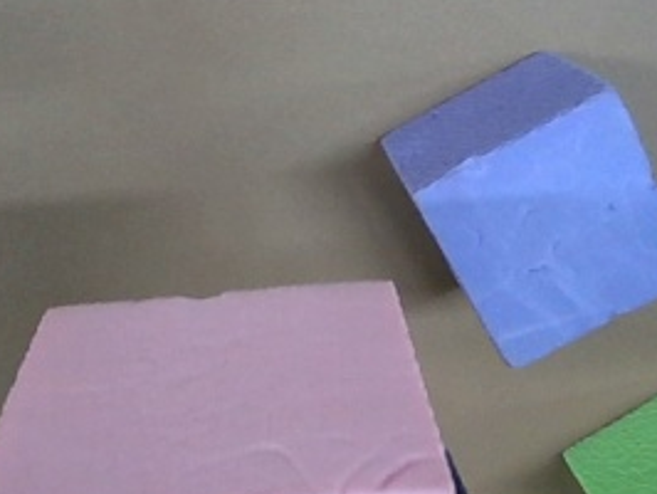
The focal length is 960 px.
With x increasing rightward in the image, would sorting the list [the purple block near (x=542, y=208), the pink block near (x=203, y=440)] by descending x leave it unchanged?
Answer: yes
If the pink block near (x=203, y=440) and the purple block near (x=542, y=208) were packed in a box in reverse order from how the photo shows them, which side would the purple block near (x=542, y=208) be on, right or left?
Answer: left
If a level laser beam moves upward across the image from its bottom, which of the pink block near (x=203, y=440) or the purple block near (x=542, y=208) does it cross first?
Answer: the pink block
